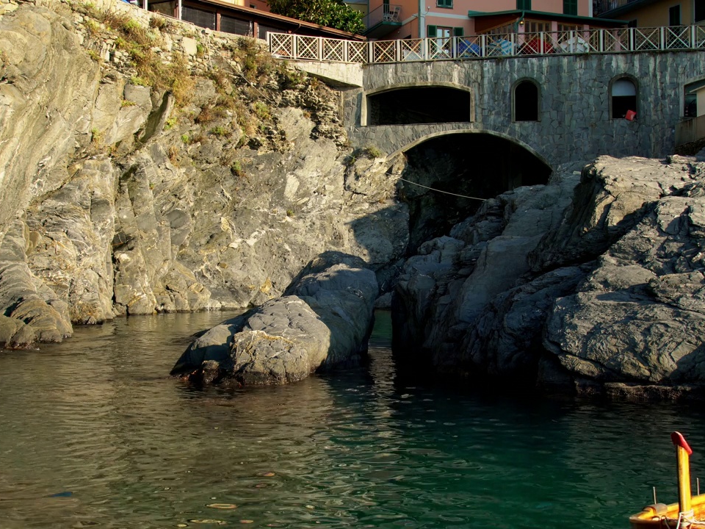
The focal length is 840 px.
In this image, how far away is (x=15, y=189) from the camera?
2107 cm

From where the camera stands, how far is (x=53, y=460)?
33.9 ft

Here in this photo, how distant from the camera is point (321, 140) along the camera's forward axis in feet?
126

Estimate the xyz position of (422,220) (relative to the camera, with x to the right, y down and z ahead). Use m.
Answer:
(3.47, -2.16, 41.68)

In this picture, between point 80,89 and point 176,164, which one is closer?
point 80,89

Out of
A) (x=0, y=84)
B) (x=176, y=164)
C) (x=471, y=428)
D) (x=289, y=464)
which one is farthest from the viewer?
(x=176, y=164)

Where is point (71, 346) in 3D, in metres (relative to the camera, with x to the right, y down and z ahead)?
(-6.91, 2.01, 20.72)

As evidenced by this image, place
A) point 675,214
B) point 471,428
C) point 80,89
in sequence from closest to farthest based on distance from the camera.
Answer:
point 471,428, point 675,214, point 80,89

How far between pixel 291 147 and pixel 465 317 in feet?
71.6

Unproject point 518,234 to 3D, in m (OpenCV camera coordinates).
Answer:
(3.97, -0.73, 20.11)

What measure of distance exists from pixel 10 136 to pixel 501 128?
76.0 ft

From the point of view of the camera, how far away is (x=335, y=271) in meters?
21.2

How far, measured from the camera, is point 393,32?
142 feet

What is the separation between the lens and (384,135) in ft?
127

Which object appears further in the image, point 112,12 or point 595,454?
point 112,12

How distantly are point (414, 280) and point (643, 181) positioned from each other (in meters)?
5.95

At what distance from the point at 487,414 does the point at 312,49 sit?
27.4 meters

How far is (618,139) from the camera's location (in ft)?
117

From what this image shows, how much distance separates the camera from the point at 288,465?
33.6ft

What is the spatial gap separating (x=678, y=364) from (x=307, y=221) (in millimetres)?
26248

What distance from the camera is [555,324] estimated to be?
1452 centimetres

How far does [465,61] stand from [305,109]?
7.39 m

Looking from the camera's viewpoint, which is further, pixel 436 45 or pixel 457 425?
pixel 436 45
